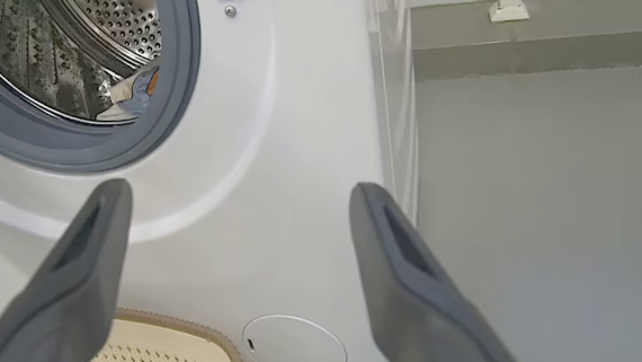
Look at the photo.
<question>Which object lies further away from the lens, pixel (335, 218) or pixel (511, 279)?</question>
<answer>pixel (511, 279)</answer>
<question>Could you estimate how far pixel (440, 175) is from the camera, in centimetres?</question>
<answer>89.8 cm</answer>
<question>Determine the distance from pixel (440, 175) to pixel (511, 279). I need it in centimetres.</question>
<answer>22.4 cm</answer>
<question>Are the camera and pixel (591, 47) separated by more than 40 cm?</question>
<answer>yes</answer>
